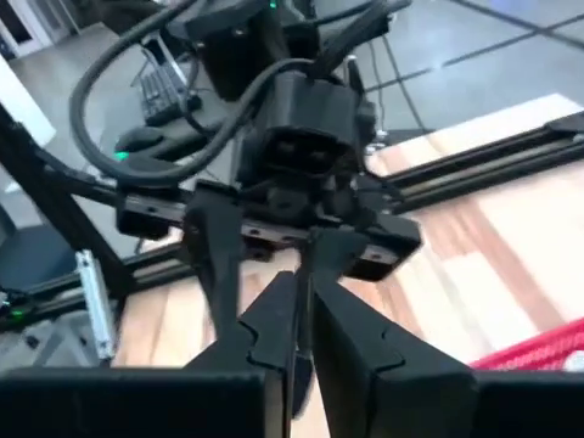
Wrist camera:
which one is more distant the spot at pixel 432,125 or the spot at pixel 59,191 The spot at pixel 432,125.
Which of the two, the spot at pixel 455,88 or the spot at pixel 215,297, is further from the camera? The spot at pixel 455,88.
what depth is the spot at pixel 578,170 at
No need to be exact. Approximately 55 centimetres.
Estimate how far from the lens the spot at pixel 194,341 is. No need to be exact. Approximately 51 centimetres.
